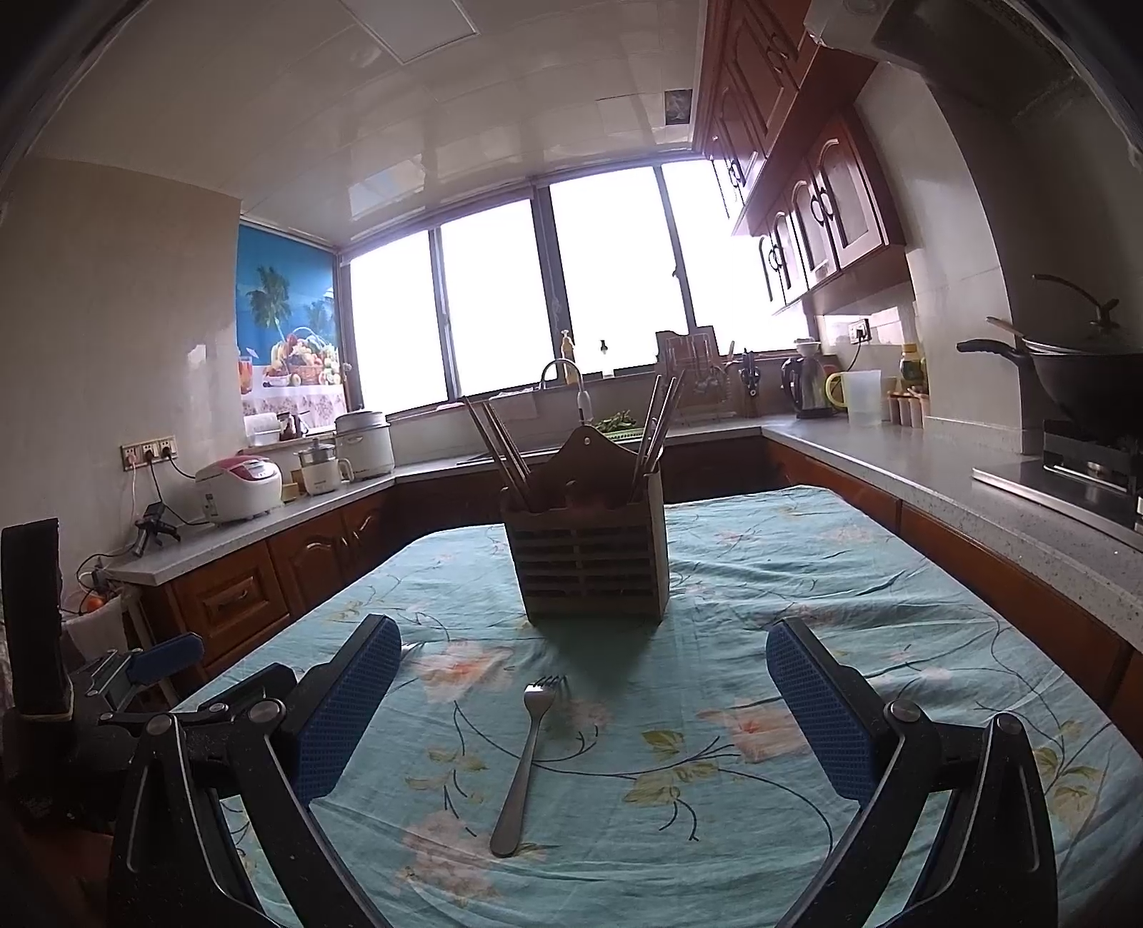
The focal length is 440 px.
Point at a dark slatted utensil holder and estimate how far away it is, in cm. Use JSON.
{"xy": [581, 559], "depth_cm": 40.4}
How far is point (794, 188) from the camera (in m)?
1.11
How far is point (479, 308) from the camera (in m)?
2.21
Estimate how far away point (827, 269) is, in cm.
107.2
